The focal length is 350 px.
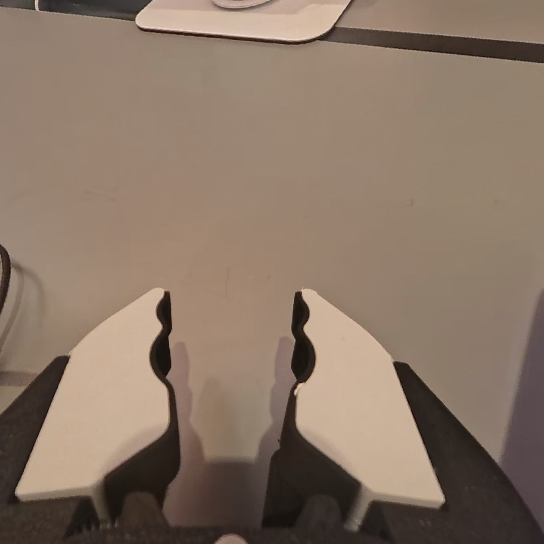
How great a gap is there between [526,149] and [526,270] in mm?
95

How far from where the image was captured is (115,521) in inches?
2.26

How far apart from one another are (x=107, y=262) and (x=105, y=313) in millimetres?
39

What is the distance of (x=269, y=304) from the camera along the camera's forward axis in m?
0.199

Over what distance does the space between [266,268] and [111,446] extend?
159 millimetres

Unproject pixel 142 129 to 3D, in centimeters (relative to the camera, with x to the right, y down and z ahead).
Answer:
(-11.4, -12.0, 30.7)

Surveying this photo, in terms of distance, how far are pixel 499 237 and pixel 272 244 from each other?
127 millimetres

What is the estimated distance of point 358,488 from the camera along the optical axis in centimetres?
6.0

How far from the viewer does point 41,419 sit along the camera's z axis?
65 mm

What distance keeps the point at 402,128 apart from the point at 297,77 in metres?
0.108

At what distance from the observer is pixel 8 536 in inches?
1.76

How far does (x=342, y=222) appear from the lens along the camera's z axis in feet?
0.754

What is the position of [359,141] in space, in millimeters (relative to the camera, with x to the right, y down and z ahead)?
(59, -89, 271)

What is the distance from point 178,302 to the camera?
0.668 feet

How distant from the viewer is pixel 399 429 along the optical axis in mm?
73

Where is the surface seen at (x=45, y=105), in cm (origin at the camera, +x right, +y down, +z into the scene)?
(-22.5, -16.1, 34.3)

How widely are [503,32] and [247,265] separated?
0.291 m

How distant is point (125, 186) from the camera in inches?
10.52
